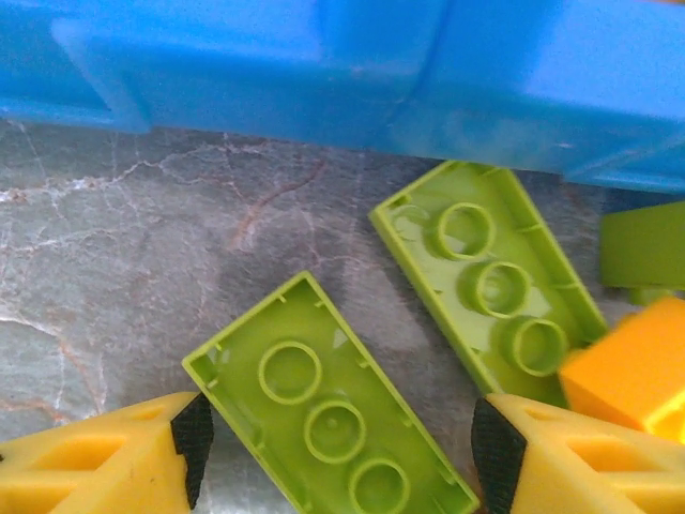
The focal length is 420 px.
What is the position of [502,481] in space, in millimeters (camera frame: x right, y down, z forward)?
(31, 42, 79)

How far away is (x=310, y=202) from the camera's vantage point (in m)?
0.103

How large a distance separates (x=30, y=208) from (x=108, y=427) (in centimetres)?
5.5

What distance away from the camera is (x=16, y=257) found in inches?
3.69

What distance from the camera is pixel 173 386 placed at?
0.319 ft

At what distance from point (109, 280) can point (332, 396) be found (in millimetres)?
58

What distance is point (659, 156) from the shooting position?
0.250ft

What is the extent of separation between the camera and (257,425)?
9.5 cm

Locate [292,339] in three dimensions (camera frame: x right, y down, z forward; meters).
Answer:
(-0.010, 0.019, 0.097)

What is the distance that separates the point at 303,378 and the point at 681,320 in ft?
0.260

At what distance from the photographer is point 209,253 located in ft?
0.326

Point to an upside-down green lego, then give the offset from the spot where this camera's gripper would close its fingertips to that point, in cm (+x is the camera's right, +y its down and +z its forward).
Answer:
(333,411), offset (-0.2, 0.1, 0.3)

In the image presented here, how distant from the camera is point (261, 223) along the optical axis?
101mm

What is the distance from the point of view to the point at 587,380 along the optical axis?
3.26 inches

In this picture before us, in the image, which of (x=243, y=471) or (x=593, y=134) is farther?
(x=243, y=471)

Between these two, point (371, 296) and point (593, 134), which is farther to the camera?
point (371, 296)

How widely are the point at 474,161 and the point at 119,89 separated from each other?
0.206ft

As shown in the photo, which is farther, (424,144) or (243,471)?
(243,471)
